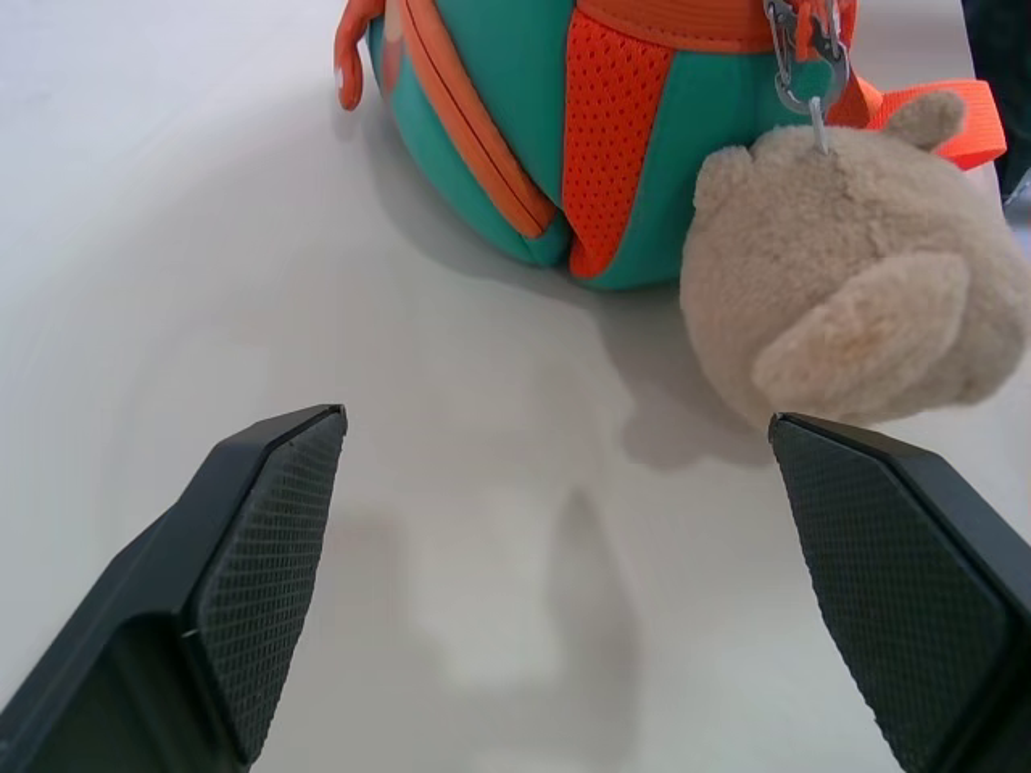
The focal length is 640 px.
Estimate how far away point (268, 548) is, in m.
0.072
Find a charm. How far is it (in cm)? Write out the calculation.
Pixel: (840, 292)
Edges: (824, 154), (886, 420)
Size in the image = √((886 - 824)² + (420 - 154)²) = 273 px
Actual size ≈ 6.1 cm
Distance from the camera = focal length · actual size / size in the image = 640 · 6.1 / 273 = 14.3 cm
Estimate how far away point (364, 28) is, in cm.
22.8
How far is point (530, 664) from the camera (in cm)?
15.8
